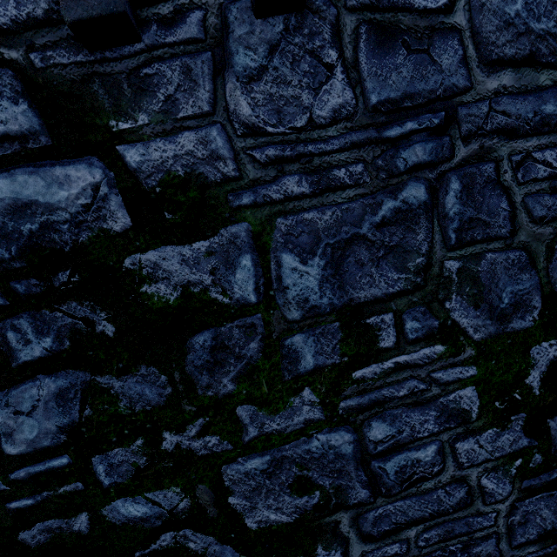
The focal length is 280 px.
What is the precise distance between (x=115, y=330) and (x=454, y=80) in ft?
9.30

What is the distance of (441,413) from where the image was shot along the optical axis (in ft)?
7.43

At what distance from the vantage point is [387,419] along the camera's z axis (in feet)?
7.27

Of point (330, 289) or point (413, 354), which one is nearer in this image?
point (330, 289)

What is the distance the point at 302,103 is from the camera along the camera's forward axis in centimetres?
179

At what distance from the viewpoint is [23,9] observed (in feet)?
5.08

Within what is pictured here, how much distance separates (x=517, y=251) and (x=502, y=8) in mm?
1645

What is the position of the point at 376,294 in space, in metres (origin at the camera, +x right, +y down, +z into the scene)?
(0.72, 0.12, 2.04)

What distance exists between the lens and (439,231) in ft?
6.64

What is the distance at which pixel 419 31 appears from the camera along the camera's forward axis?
1.80 meters

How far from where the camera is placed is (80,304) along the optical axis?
1818 millimetres

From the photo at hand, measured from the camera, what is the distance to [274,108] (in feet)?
5.82

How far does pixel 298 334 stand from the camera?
202 cm

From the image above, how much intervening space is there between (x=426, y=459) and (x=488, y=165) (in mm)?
2346

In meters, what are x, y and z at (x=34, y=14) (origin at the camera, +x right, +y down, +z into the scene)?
(-1.37, -1.48, 1.56)

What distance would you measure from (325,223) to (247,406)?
1447mm

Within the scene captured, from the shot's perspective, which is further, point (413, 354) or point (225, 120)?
point (413, 354)

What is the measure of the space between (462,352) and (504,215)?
1080 mm

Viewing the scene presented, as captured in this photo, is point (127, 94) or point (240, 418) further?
point (240, 418)

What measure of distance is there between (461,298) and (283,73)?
2021 mm

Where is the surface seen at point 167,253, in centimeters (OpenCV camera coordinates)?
(-73, -16, 183)
